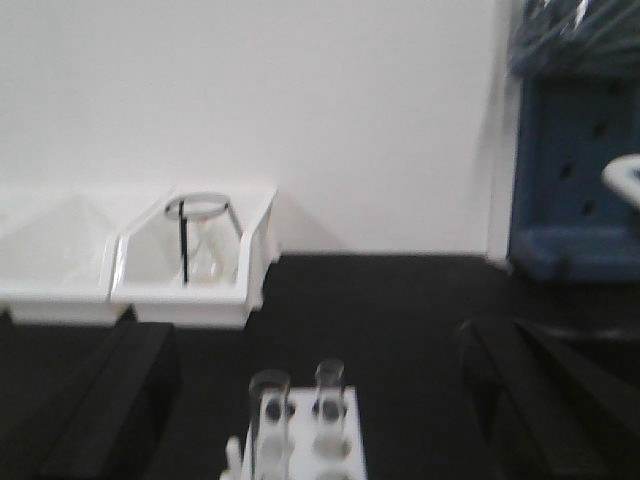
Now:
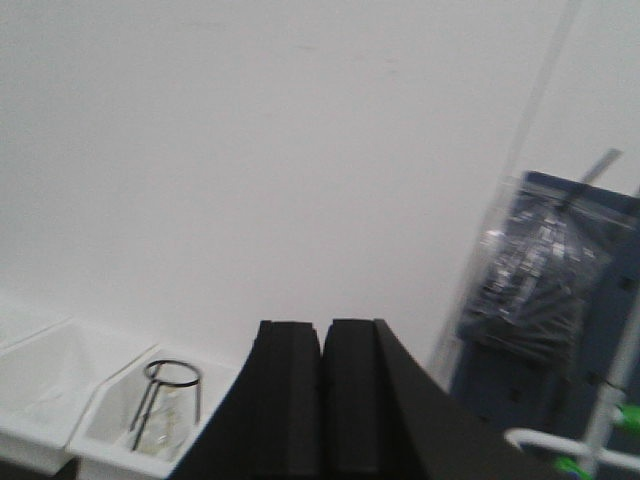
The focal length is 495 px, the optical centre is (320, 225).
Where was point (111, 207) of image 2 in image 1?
[62, 43]
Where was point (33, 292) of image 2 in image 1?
[26, 168]
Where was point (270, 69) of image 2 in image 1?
out of view
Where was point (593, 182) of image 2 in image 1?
out of view
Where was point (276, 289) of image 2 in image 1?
[284, 86]
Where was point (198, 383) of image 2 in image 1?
[229, 208]
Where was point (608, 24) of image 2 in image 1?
out of view
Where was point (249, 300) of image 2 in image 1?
[257, 109]
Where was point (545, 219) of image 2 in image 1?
out of view
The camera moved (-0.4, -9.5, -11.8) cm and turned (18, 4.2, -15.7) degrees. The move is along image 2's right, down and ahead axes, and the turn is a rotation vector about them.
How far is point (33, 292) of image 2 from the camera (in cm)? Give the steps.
In image 1: (26, 168)
Lens distortion: small
Without the rotation = (26, 168) rotated by (-18, -4.2, 15.7) degrees = (-15, 238)
Disparity in y = 238 - 292 = -54 px
Pixels from centre = 238 - 225 = 13 px
Depth = (focal length * move down - pixels from centre * move ahead) / disparity = (495 * (-9.5) - 13 * (-11.8)) / (-54) = (-4702.5 - (-153.4)) / (-54) = -4549.1 / (-54) = 84.2 cm
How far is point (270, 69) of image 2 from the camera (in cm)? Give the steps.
In image 1: out of view, so can't triangulate
Depth: about 80.8 cm
